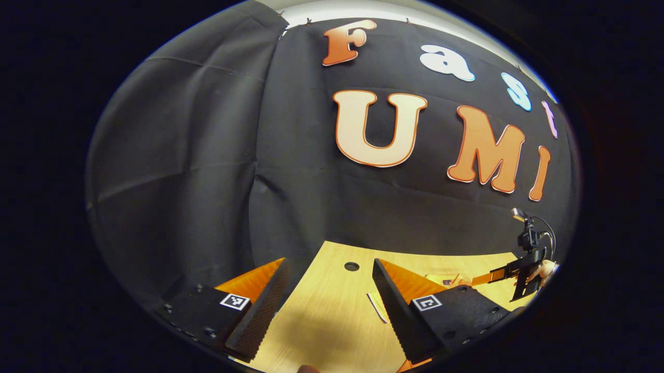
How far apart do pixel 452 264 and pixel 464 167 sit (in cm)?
46.6

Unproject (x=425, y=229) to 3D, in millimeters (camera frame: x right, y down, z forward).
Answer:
(374, 176, 581)

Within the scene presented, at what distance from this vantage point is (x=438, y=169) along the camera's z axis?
0.494 meters

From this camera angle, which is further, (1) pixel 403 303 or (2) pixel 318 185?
(2) pixel 318 185

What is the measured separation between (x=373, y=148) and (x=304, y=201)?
36.6cm

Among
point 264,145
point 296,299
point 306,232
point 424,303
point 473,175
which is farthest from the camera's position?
point 306,232

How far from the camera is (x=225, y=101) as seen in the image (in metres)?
0.413

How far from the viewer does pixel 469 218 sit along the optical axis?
50.0 cm

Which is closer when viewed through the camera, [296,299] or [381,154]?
[296,299]

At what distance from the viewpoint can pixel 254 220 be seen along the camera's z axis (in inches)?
25.46

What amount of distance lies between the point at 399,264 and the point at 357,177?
43.0cm

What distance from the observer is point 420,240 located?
1.979 ft

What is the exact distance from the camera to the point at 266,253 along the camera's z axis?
0.683m

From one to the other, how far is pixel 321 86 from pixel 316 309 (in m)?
0.903

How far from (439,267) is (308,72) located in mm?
1093

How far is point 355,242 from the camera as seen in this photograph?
2.336ft

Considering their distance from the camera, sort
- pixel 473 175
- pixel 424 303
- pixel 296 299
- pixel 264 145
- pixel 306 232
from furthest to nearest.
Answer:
pixel 306 232, pixel 264 145, pixel 473 175, pixel 296 299, pixel 424 303

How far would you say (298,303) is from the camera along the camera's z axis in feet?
1.162

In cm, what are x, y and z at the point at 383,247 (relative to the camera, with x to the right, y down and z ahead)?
(22.4, 28.5, 67.4)

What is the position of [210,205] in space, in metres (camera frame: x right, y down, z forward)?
(-0.417, 0.058, 0.453)

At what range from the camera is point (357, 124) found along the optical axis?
56.5 cm

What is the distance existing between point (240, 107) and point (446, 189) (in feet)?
2.732
